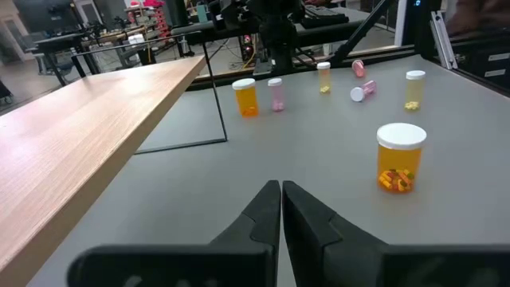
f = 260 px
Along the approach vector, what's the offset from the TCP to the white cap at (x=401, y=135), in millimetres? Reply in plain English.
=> The along-axis distance from the fingertips to the white cap at (x=401, y=135) works out to 225 mm.
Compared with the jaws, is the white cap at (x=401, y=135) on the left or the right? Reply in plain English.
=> With the gripper as reference, the white cap at (x=401, y=135) sits to the right.
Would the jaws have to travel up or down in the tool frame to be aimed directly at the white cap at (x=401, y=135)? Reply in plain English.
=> In the end effector's frame, the vertical direction toward the white cap at (x=401, y=135) is down.
